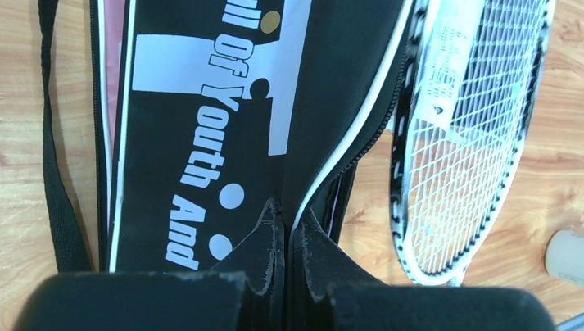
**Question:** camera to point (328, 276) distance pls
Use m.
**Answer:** 0.076

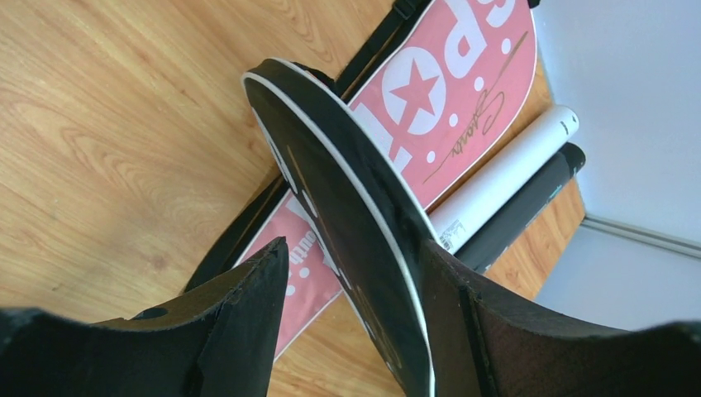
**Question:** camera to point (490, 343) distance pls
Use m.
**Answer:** 0.071

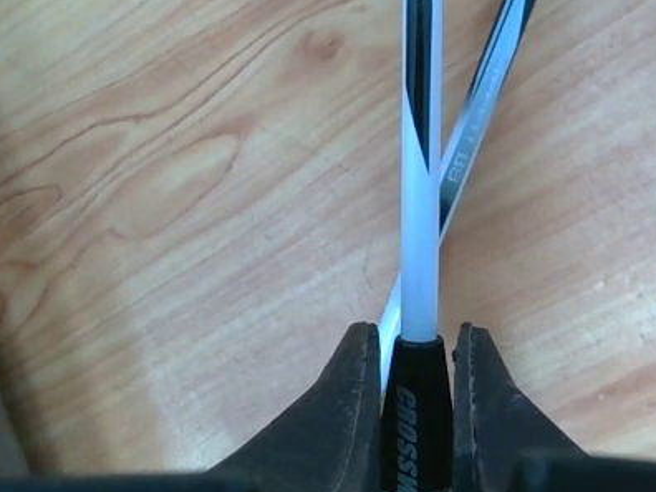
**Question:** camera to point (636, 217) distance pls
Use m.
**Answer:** 0.160

